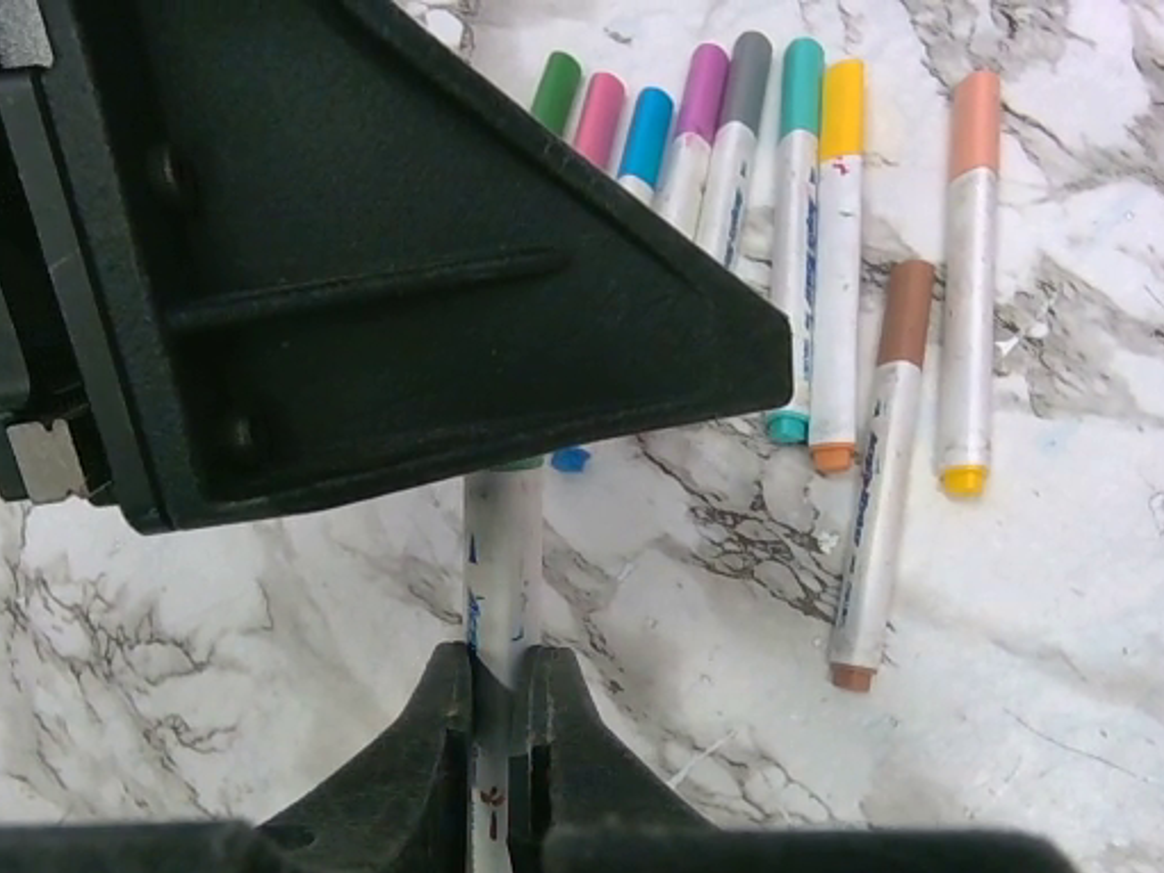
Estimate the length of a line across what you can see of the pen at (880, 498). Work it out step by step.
Real size ≈ 12.3 cm
Edge pixels: (850, 690), (919, 260)
Size in pixels = √((919 - 850)² + (690 - 260)²) = 436 px
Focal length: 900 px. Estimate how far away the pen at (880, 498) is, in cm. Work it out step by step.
Distance from the camera = focal length · real size / size in pixels = 900 · 12.3 / 436 = 25.4 cm
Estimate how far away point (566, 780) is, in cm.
8.8
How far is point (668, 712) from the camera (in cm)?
26.4
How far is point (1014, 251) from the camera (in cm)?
25.6
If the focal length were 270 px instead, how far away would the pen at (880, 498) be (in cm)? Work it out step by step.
Distance from the camera = focal length · real size / size in pixels = 270 · 12.3 / 436 = 7.6 cm
